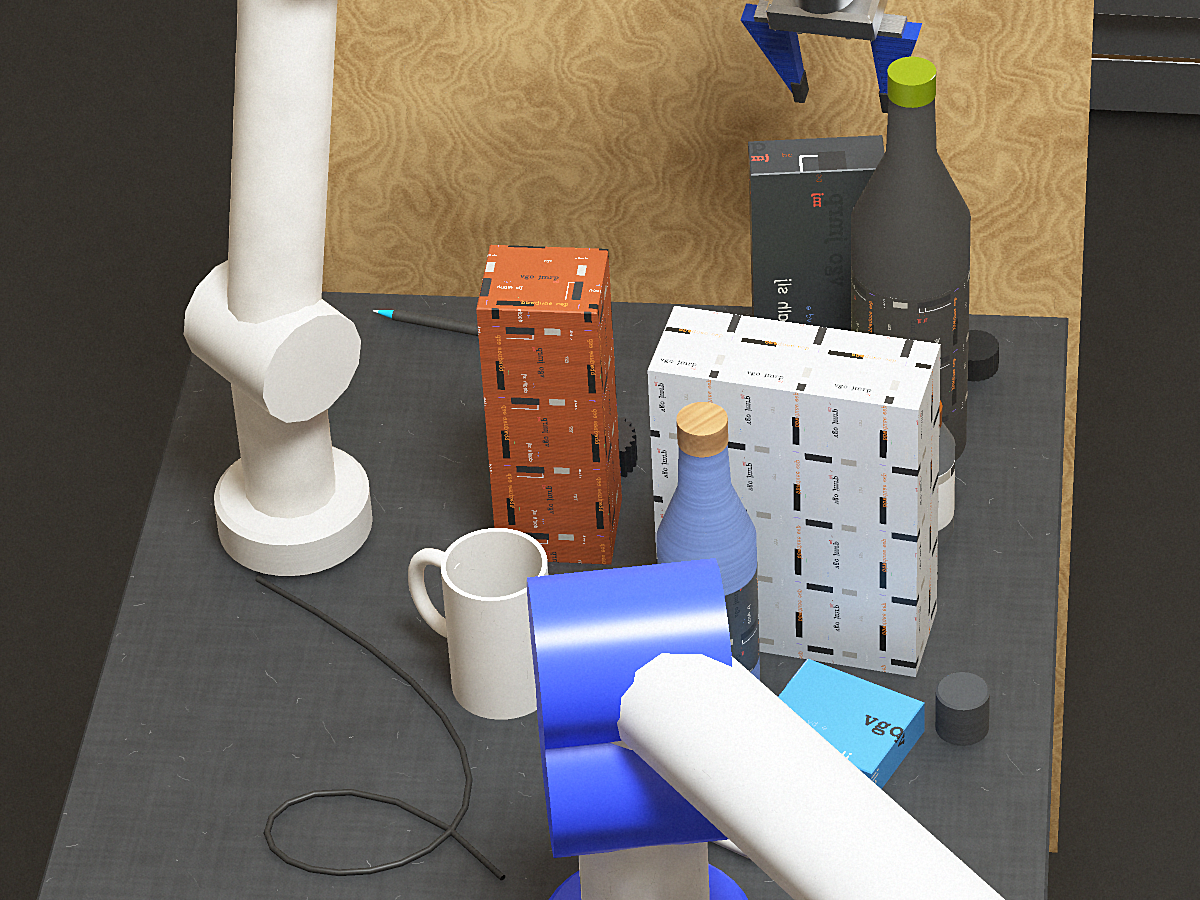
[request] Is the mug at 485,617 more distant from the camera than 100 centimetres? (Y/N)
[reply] Y
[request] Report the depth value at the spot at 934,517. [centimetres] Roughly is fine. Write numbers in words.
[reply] two hundred fifty-three centimetres
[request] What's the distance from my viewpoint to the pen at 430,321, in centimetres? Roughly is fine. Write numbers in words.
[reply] two hundred eighty-three centimetres
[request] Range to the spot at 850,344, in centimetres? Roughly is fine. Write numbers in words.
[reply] two hundred forty-six centimetres
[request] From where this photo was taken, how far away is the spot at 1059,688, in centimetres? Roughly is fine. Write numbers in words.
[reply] three hundred forty-eight centimetres
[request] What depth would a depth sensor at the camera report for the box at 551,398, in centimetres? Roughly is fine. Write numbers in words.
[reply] two hundred fifty-six centimetres
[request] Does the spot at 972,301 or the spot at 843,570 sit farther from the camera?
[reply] the spot at 972,301
